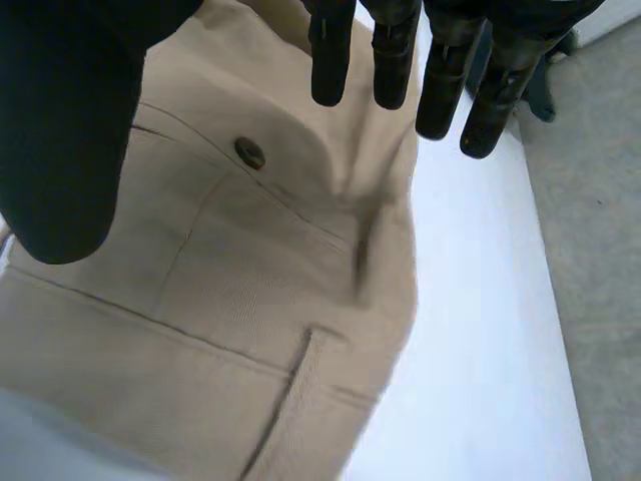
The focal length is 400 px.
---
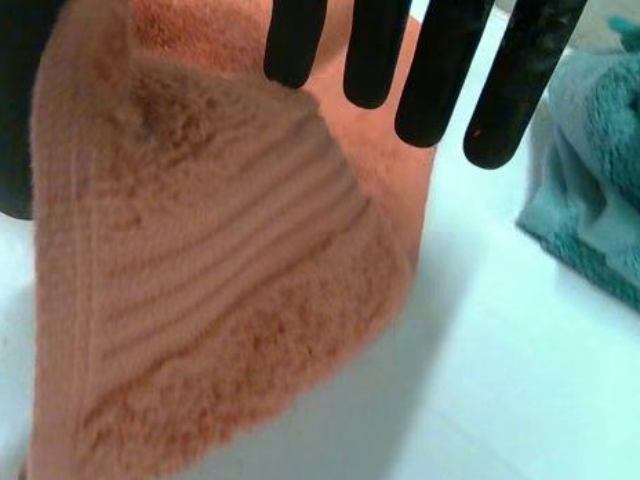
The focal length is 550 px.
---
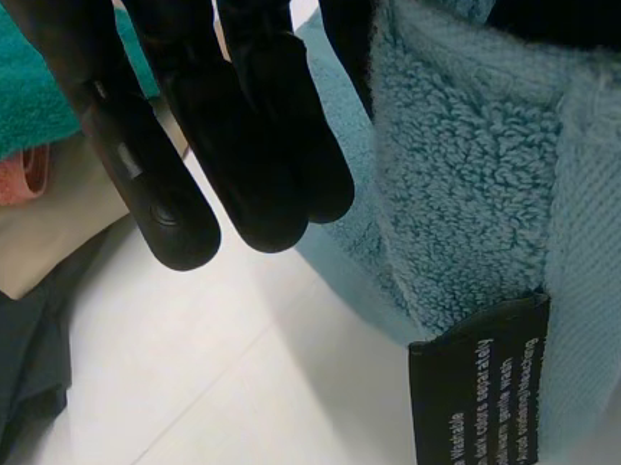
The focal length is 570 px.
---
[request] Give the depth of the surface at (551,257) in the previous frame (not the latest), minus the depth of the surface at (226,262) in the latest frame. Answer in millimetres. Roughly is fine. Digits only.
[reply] -54
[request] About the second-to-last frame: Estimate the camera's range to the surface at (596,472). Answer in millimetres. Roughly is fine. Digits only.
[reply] 165
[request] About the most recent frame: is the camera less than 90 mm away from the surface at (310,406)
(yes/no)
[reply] no
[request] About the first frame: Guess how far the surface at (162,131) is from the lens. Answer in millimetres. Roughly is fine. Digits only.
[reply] 228
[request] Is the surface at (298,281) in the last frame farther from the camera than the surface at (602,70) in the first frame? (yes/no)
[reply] no
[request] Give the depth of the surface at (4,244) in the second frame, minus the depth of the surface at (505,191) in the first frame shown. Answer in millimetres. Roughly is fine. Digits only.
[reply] -486
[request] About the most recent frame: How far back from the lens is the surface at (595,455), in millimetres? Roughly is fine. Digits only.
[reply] 143
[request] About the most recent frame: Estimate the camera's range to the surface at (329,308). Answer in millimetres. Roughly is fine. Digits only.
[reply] 231
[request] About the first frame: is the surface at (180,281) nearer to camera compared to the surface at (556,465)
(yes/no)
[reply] yes
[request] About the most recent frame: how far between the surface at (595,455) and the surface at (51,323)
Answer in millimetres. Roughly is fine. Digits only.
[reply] 309
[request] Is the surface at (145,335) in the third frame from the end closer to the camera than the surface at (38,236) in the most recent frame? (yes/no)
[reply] yes
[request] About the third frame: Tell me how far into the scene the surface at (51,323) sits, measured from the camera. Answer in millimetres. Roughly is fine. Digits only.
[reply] 346
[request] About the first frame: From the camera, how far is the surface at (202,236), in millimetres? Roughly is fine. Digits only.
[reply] 197
